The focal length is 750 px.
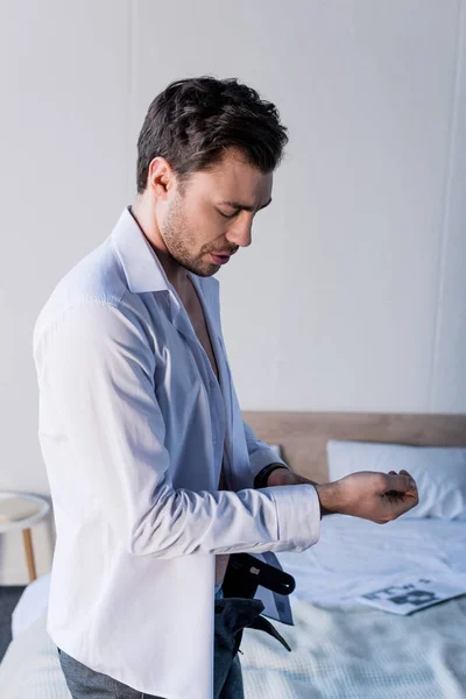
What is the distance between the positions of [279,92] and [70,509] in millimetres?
2393

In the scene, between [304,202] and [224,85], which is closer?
[224,85]

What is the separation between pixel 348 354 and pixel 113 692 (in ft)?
7.59

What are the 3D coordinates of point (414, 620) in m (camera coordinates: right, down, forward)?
(0.53, 0.79, 2.18)

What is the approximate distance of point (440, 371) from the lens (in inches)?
130

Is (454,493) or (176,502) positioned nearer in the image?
(176,502)

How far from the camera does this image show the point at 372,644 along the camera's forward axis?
2047mm

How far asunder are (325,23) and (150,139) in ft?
7.11

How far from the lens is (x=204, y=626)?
1068 millimetres

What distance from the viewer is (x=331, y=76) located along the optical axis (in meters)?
3.06

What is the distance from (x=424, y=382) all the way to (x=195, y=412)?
93.0 inches

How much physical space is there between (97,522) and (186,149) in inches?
21.6

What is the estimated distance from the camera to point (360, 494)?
41.8 inches

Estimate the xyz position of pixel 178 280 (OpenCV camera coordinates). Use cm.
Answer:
(-10, -12, 133)

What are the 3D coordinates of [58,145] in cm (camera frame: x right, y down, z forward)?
(-70, -82, 302)

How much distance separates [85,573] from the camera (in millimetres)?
1083

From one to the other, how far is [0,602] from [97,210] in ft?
5.48

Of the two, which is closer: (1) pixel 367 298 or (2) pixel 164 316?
(2) pixel 164 316

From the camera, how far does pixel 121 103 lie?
302 centimetres

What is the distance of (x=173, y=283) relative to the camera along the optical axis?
128 centimetres

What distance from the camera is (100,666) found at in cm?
108
